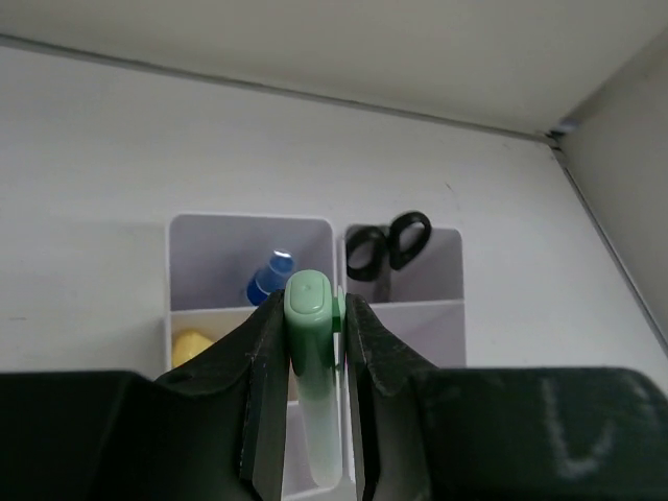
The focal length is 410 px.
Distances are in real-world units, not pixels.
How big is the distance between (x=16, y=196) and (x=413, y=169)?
1.333 ft

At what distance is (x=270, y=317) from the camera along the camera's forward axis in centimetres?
11.4

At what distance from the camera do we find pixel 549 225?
0.572 m

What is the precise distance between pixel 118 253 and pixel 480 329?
0.351m

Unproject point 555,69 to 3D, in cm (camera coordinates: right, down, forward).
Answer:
(31.0, -26.5, 57.2)

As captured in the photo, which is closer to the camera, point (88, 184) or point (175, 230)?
point (175, 230)

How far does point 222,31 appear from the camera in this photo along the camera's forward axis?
0.435 meters

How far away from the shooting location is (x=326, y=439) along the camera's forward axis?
0.158 m

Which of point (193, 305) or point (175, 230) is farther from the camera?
point (193, 305)

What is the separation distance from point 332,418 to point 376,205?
33.6cm

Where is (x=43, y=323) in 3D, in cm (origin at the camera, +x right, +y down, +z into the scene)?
(-20.4, 4.6, 28.1)

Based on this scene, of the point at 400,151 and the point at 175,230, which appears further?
the point at 400,151

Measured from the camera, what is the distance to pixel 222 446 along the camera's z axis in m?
0.061

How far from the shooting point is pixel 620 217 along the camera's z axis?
65.4cm

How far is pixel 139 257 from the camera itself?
12.96 inches

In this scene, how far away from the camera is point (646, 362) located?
50.6 centimetres

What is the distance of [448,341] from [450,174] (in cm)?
30.7

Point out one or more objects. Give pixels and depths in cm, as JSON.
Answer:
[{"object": "white organiser", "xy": [251, 218], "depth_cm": 22.8}, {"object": "green marker", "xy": [312, 355], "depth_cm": 12.6}]
